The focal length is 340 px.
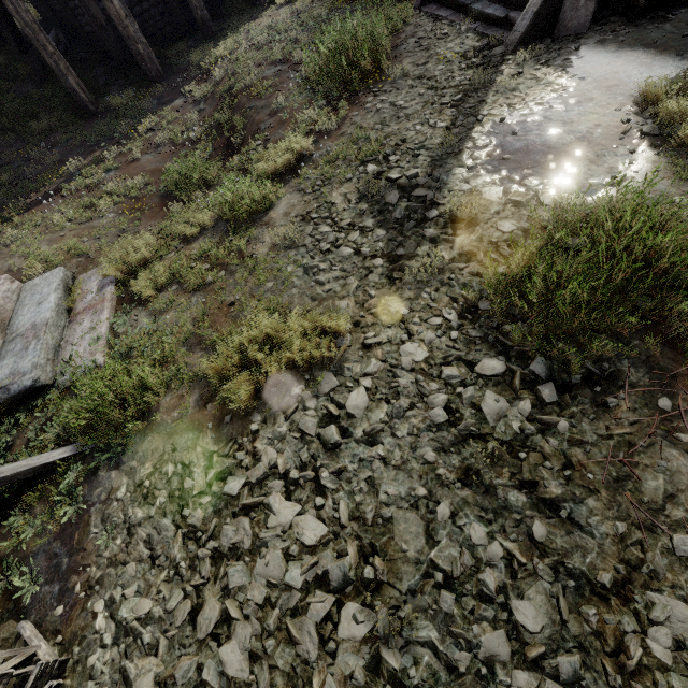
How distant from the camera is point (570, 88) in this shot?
16.2 feet

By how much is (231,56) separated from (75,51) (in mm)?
8760

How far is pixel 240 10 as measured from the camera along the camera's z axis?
40.3ft

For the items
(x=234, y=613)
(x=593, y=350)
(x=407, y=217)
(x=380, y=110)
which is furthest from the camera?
(x=380, y=110)

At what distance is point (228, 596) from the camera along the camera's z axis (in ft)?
8.88

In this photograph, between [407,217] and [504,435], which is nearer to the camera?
[504,435]

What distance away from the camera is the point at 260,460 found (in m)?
3.22

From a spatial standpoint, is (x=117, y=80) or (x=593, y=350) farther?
(x=117, y=80)

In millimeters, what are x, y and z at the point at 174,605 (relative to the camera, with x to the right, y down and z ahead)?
(-1347, 2082, 2736)

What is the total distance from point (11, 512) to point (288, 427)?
310 cm

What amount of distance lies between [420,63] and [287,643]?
8.75m

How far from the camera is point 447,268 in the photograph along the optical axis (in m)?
3.83

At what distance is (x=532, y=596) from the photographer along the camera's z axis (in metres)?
2.23

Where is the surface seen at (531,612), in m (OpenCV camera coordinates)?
(1.19, 1.70, 2.19)

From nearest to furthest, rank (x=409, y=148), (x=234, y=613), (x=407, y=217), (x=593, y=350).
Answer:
(x=234, y=613) < (x=593, y=350) < (x=407, y=217) < (x=409, y=148)

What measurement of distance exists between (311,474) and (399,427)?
0.87m

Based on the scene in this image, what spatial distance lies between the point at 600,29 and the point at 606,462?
700 centimetres

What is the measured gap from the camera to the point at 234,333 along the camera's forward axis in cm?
398

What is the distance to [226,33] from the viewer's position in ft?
37.8

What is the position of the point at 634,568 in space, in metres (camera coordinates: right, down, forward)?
(1.84, 1.42, 2.17)

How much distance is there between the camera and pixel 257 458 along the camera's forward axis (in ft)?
10.5

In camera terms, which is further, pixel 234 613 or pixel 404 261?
pixel 404 261

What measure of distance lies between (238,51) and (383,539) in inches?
517
